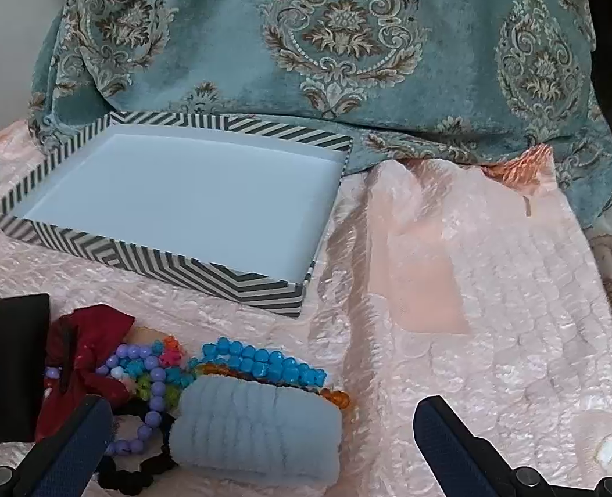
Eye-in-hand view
- line length the spot at pixel (72, 202) to the spot at pixel (148, 140) (inches): 5.4
- the spot at pixel (507, 280) depth (from camera) (inches): 11.9
- sensor-to-spot at pixel (389, 466) distance (inches): 6.1
